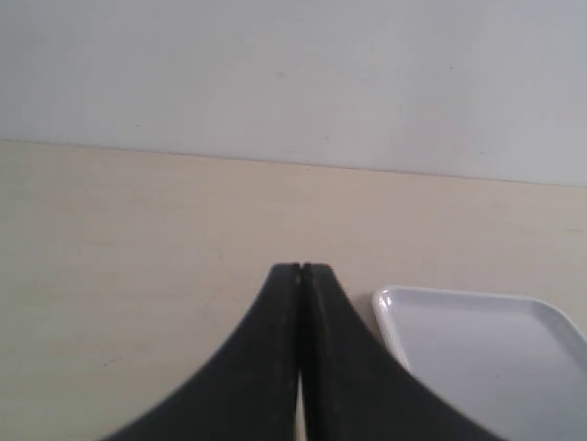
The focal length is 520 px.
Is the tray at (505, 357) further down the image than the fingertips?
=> Yes.
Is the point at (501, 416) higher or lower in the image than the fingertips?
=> The point at (501, 416) is lower in the image.
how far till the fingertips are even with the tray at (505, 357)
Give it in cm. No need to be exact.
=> Around 25 cm forward.
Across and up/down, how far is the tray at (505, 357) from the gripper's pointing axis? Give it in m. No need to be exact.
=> Go 0.17 m right and 0.23 m down.
